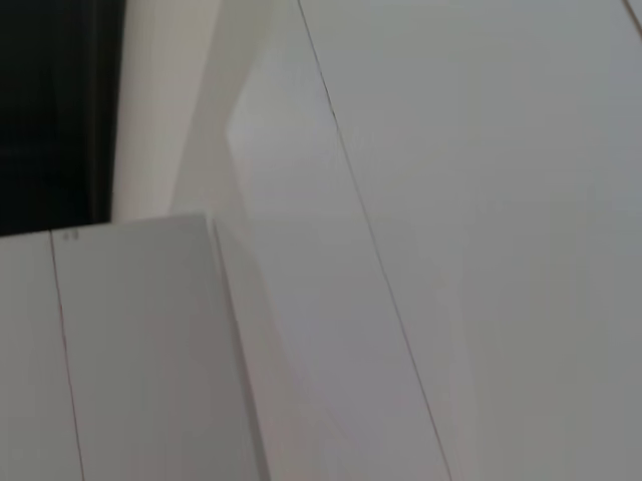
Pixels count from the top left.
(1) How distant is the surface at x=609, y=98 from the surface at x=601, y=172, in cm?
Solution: 4.5 cm
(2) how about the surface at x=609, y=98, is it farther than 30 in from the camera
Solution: no
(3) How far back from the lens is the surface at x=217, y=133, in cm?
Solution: 124.1 cm
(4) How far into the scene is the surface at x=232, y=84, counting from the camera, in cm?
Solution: 109.5 cm
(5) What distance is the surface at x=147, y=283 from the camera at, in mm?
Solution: 1346 mm
